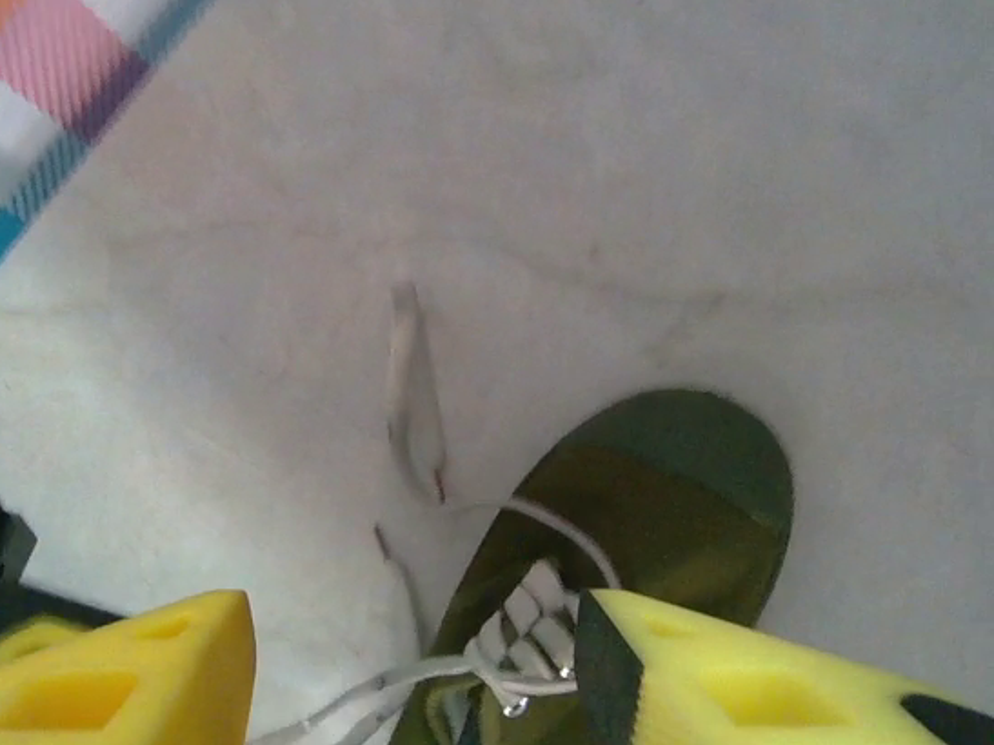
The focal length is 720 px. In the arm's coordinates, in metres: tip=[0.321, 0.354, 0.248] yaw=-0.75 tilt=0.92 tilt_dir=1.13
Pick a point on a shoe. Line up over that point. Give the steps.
Shoe: pixel (678, 484)
Spot straight below the gripper: (622, 647)
Offset right in the image ≈ 0.032 m
Offset up in the image ≈ 0.057 m
Image right, in the arm's axes = (cos(yaw), sin(yaw)) = (cos(-0.75), sin(-0.75)) = (0.732, -0.682)
Image up, in the arm's axes = (-sin(yaw), cos(yaw)) = (0.682, 0.732)
Move = offset right * image right + offset up * image up = 0.032 * (0.732, -0.682) + 0.057 * (0.682, 0.732) = (0.062, 0.020) m
Target = tip + move = (0.321, 0.354) + (0.062, 0.020) = (0.383, 0.374) m
Distance to move = sqrt(0.062^2 + 0.020^2) = 0.065 m
Lined up already (within 0.02 m)? 0.065 >= 0.02, so no
